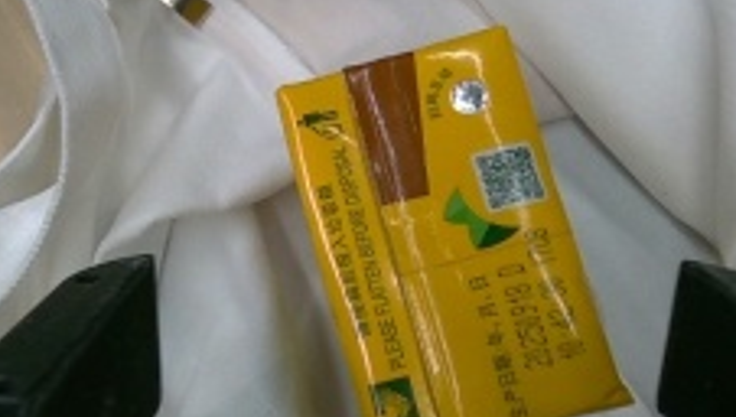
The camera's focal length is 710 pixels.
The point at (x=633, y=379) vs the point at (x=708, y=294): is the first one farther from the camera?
Yep
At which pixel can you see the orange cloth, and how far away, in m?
Not visible
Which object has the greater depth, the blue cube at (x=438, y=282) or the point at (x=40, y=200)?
Can't see any blue cube
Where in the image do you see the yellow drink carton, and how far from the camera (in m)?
(x=451, y=245), 0.11 m
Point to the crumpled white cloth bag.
(x=659, y=50)
